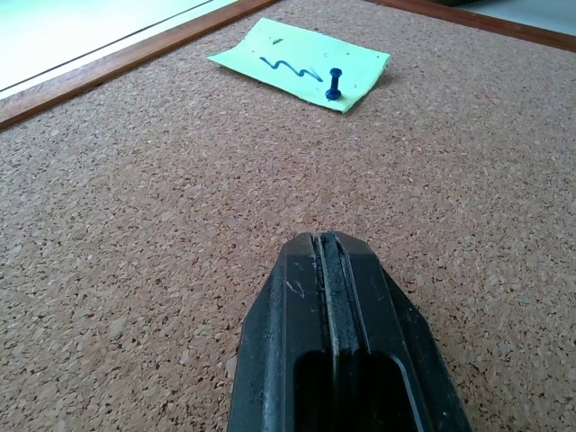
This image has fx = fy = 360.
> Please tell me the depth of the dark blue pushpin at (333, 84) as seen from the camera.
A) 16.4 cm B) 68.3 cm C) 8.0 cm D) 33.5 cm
A
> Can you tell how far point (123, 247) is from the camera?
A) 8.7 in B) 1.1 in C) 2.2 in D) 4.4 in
D
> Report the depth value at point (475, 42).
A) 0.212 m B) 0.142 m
A
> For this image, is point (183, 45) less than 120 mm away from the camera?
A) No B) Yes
A
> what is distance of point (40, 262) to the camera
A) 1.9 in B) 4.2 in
B
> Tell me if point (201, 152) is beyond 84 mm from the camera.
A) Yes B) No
A
